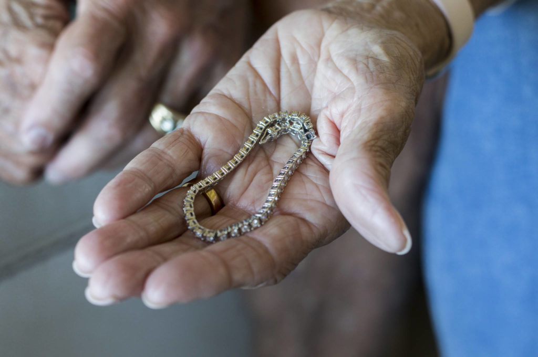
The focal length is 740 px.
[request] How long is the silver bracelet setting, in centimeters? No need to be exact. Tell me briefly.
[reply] around 7 cm
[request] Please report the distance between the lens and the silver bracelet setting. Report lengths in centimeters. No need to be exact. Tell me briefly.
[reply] Maybe 31 cm.
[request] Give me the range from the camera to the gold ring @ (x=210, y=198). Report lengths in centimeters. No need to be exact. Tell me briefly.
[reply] 31 cm, roughly.
